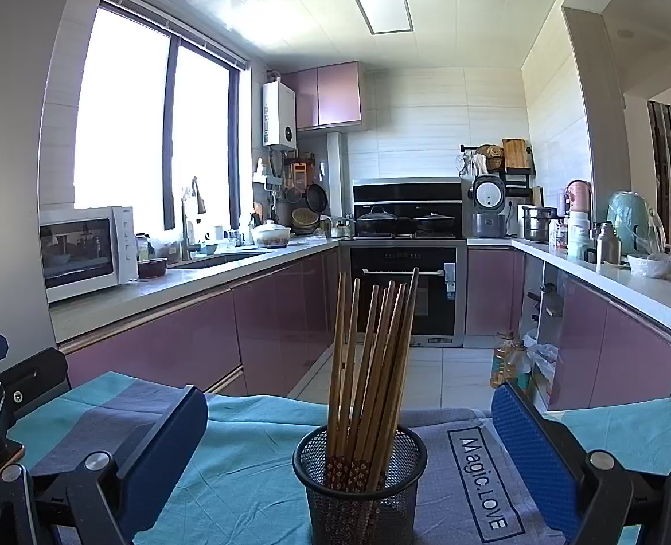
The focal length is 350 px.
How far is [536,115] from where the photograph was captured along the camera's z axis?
212.1 cm

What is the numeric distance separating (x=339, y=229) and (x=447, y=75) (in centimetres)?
159.7

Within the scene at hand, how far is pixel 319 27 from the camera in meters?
2.02

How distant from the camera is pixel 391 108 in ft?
8.77

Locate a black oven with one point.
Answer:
(405, 289)

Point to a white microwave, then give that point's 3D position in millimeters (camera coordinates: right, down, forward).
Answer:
(84, 251), at (-709, -68, 811)

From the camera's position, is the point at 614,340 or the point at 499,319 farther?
the point at 499,319

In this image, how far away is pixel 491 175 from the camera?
7.791ft

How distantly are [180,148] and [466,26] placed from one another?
205.8 cm

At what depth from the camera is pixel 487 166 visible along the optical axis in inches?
95.89

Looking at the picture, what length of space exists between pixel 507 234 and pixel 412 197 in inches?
31.18

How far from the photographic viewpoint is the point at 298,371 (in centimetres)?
195.2

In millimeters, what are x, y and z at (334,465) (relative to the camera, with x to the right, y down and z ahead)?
(-2, 137, 224)

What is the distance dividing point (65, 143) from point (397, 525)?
5.085 ft

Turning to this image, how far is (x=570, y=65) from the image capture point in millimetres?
1384

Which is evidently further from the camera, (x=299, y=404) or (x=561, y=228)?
(x=561, y=228)

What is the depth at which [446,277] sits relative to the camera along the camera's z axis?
2.36 m

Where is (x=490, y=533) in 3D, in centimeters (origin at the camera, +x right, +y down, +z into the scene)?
(12.2, 20.6, 20.2)

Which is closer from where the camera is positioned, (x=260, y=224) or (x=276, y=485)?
(x=276, y=485)

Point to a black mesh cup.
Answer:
(361, 501)
